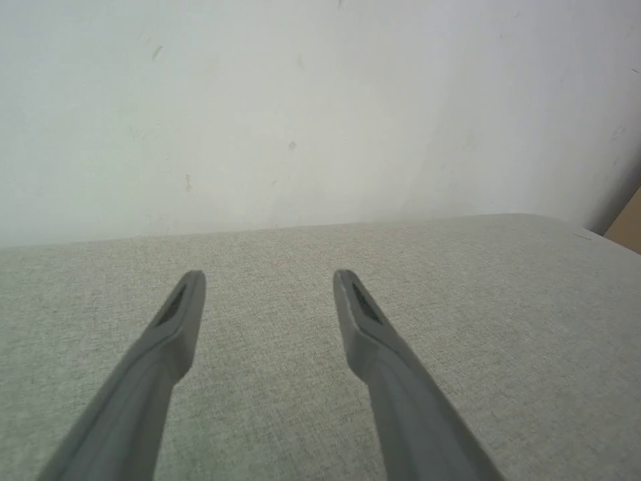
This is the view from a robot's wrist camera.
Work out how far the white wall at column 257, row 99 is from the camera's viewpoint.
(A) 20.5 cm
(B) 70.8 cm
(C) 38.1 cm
(C)
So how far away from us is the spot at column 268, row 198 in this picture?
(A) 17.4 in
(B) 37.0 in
(A)
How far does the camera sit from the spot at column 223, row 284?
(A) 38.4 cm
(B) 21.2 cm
(B)
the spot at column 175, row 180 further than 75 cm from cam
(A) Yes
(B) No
(B)
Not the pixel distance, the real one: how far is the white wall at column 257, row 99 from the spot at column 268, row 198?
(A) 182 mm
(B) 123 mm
(B)
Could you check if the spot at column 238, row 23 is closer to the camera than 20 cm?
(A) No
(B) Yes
(A)
